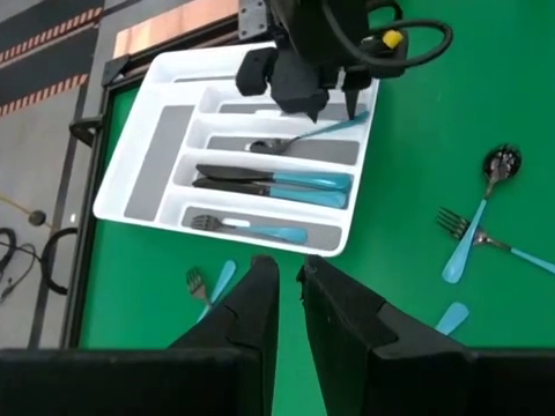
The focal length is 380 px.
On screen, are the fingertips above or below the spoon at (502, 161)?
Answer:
below
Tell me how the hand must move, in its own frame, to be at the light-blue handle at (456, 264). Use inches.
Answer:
7.8 inches to the right, 5.0 inches down, 9.8 inches forward
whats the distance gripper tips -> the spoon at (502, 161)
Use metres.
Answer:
0.395 metres
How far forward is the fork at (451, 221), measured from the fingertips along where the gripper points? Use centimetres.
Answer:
28.2 centimetres
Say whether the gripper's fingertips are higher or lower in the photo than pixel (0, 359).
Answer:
higher
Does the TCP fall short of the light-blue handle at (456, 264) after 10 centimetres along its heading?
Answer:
yes
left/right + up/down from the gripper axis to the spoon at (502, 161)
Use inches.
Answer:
10.0 inches to the right, 1.2 inches down
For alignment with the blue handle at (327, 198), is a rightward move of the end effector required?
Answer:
yes
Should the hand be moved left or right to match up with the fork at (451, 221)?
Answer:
right
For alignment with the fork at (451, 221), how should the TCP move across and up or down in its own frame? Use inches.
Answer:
8.0 inches to the right, 3.6 inches down
